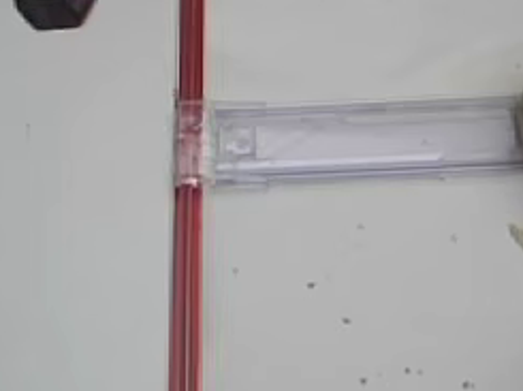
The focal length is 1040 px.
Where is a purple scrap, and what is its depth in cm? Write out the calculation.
Position in the image: (56, 5)
Edges: (20, 14), (94, 4)
Size in the image = √((94 - 20)² + (14 - 4)²) = 75 px
True size ≈ 3.2 cm
Distance from the camera = focal length × true size / size in the image = 1040 × 3.2 / 75 = 44.4 cm
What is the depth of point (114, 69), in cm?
43.5
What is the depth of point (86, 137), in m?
0.417
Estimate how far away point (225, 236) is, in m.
0.387
